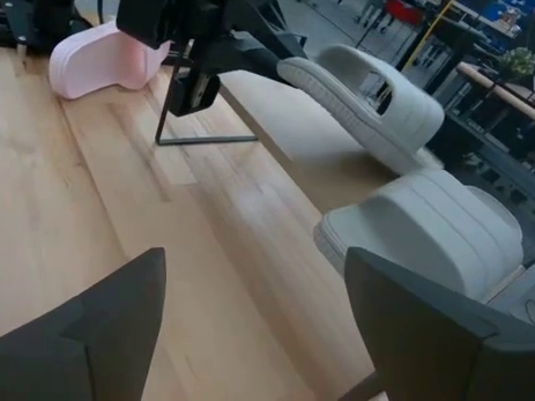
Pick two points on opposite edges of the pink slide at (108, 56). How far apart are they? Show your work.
Actual size ≈ 8.7 cm
Opposite edges: (104, 24), (112, 84)
Apparent size = √((112 - 104)² + (84 - 24)²) = 61 px
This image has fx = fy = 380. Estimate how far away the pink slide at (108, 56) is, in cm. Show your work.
Distance from the camera = focal length · actual size / apparent size = 380 · 8.7 / 61 = 54.2 cm
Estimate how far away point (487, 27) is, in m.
2.616
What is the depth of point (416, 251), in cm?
25.5
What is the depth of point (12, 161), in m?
0.405
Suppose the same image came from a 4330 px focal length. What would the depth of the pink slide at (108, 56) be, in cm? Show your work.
Distance from the camera = focal length · actual size / apparent size = 4330 · 8.7 / 61 = 617.6 cm
